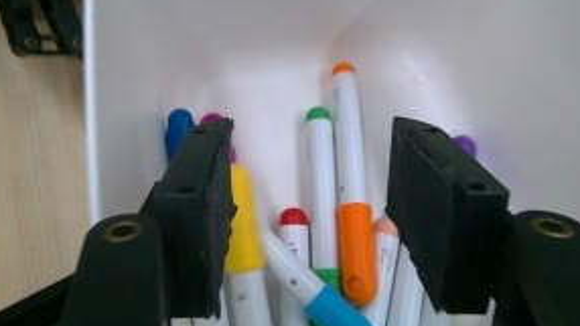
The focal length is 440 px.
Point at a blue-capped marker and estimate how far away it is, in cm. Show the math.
Pixel: (333, 314)
Endpoints: (309, 316), (333, 292)
Span in pixels = sqrt((333 - 309)^2 + (316 - 292)^2) = 34 px
Actual span: about 1.6 cm
Distance = focal length * actual span / span in pixels = 440 * 1.6 / 34 = 20.7 cm
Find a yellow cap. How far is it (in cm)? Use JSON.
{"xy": [244, 258], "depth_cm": 20.8}
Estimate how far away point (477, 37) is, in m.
0.233
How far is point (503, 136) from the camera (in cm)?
23.3
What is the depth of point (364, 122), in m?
0.264
